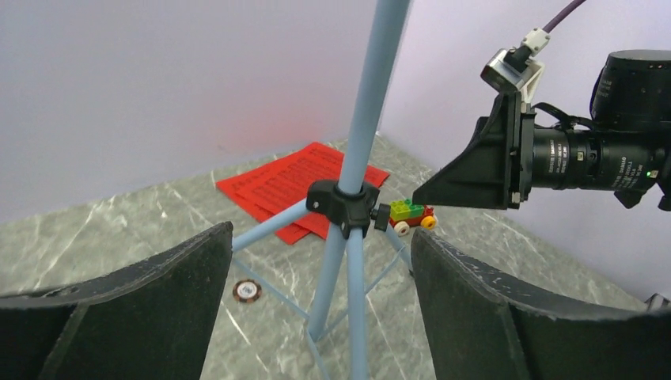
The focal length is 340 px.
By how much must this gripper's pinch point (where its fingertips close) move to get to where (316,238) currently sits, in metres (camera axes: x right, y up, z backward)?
(-0.024, -0.063, -0.442)

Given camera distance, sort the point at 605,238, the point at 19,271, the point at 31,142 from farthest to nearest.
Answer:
the point at 605,238, the point at 31,142, the point at 19,271

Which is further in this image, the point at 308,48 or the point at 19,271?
the point at 308,48

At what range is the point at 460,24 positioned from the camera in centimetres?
74.4

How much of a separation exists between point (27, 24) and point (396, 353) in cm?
62.7

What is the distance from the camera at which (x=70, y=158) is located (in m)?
0.524

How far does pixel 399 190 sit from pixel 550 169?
1.515 feet

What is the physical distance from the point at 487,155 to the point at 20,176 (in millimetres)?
624

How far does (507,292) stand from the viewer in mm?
78

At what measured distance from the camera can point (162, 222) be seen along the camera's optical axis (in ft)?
1.830

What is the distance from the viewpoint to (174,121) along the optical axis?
606 mm

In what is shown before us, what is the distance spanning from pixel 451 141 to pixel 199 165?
586mm

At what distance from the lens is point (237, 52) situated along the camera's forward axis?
2.030ft

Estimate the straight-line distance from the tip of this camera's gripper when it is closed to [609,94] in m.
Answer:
0.285

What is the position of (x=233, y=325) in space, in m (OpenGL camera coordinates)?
(-0.129, -0.171, -0.436)

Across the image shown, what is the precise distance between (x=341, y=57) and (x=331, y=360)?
0.630 meters

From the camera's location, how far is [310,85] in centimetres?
76.6

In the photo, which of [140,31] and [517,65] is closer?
[517,65]

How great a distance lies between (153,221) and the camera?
1.825 ft

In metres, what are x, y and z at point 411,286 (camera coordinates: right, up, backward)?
(0.123, -0.149, -0.541)

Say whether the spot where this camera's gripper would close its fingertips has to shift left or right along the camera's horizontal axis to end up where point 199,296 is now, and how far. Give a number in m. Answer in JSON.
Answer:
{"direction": "left", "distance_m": 0.039}

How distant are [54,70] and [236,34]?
0.277 metres

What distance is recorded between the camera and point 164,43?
53.3 cm

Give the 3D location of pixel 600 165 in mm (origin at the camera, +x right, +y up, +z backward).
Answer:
(230, 23, -292)

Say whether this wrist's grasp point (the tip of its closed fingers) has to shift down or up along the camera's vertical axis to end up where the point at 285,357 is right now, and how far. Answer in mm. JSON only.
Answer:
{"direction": "down", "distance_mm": 184}

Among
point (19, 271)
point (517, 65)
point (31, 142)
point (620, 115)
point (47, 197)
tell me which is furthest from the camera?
point (47, 197)

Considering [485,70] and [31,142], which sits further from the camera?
[31,142]
